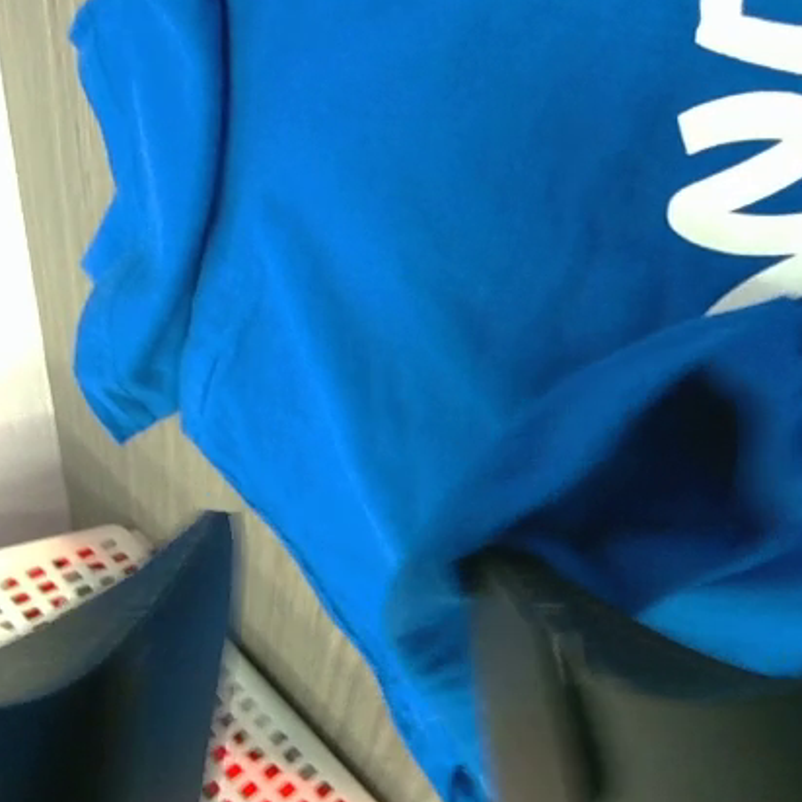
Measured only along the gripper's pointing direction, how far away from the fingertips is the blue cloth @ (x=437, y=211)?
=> 7.6 cm
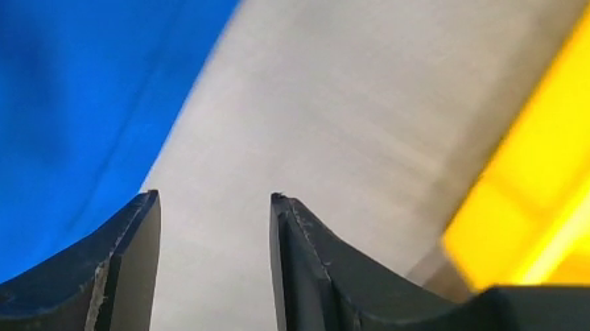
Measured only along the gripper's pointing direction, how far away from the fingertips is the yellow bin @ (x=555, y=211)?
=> 3.4 cm
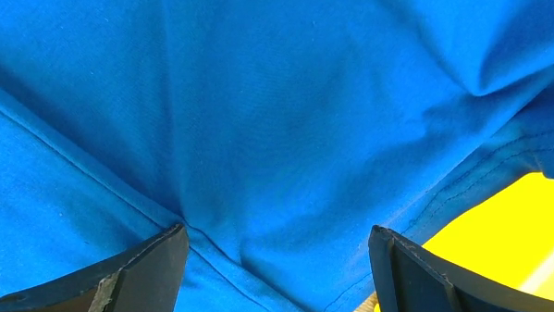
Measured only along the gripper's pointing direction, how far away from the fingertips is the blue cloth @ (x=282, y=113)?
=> 3.3 cm
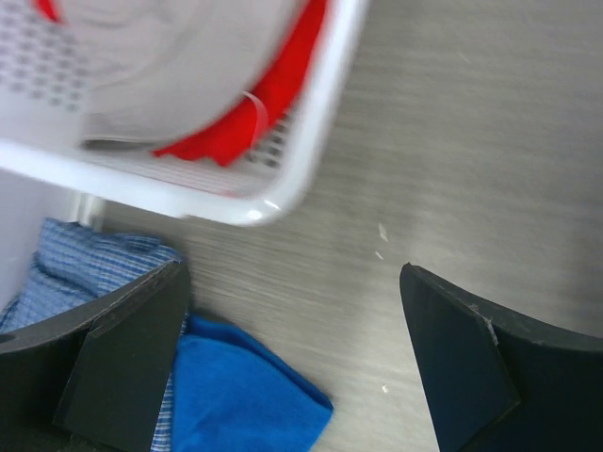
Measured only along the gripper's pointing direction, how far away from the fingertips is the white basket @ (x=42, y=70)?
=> 20.1 cm
